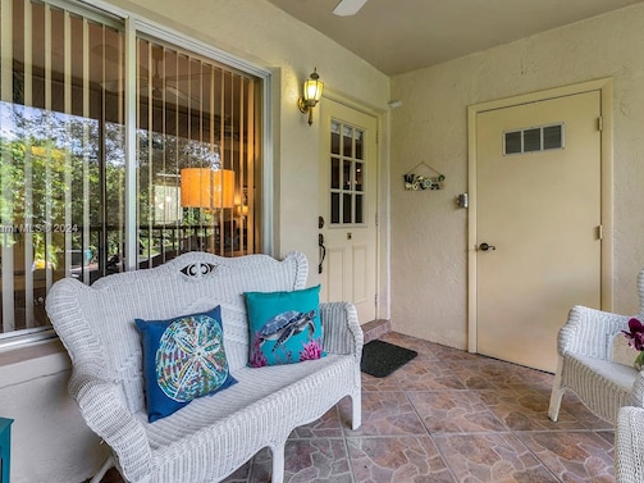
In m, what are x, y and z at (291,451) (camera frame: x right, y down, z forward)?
(-0.15, 1.04, 1.79)

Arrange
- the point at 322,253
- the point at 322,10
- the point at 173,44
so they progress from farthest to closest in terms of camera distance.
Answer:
1. the point at 322,253
2. the point at 322,10
3. the point at 173,44

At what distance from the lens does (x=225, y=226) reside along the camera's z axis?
2345 mm

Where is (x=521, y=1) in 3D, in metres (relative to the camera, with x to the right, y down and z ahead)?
(1.30, -1.56, 2.21)

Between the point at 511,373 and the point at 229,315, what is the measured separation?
2.14m

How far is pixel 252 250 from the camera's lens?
2.52m

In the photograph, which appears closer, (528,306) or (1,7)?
(1,7)

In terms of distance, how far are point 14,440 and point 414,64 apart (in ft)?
11.8

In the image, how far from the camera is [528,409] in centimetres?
217

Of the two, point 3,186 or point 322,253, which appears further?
point 322,253

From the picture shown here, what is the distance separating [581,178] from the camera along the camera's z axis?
8.15ft

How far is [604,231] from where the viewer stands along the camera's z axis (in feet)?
7.92

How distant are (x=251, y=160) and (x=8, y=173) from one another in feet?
4.34

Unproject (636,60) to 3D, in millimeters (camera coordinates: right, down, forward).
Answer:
(2074, -1191, 2255)

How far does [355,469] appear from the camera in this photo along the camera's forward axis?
1.66 m

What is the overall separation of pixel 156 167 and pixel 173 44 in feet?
2.39

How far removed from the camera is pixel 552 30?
2542 mm

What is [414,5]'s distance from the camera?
2263 mm

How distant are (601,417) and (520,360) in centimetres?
113

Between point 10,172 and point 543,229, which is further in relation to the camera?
point 543,229

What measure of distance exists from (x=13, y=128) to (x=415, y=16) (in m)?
2.43

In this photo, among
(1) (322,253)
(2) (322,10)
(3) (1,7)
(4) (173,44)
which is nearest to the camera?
(3) (1,7)

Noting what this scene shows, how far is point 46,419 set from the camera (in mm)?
1479
